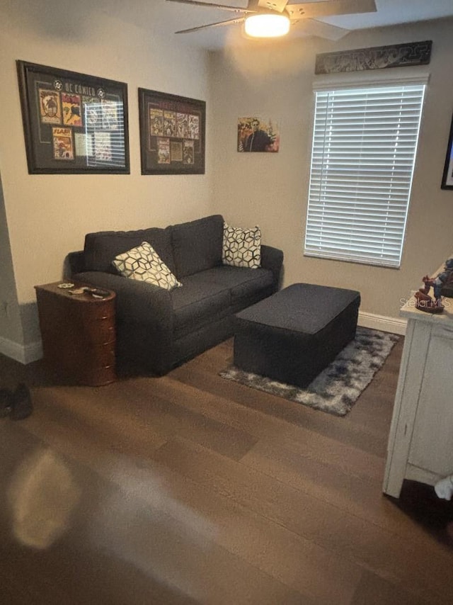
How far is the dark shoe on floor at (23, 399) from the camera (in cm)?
265.6
